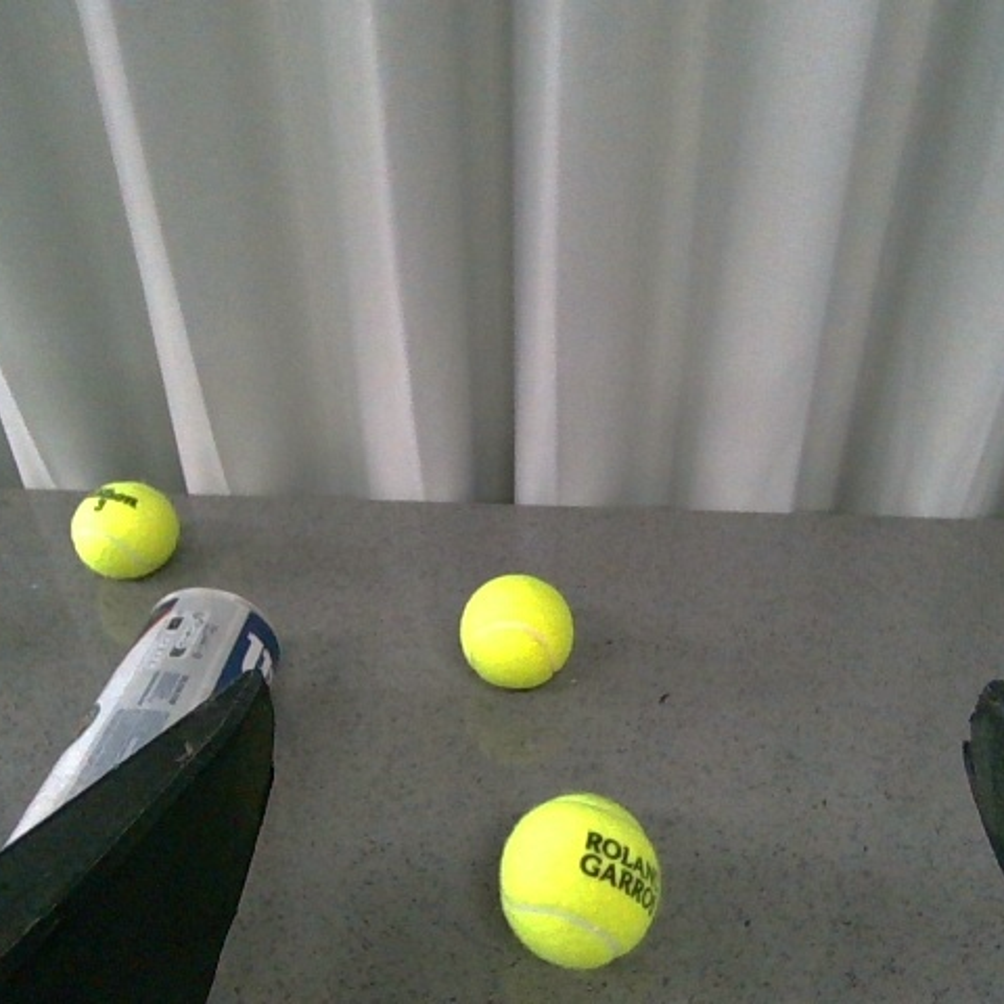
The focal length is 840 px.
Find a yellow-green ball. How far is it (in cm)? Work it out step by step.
Pixel: (582, 883)
Edges: (500, 880), (659, 880)
Size in pixels = 659 - 500 = 159 px
Real size ≈ 6.5 cm
Depth = focal length · real size / size in pixels = 840 · 6.5 / 159 = 34.3 cm
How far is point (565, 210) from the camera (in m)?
0.572
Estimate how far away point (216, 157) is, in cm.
58.1
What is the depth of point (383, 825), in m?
0.419
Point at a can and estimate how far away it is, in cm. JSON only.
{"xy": [206, 636], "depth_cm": 43.9}
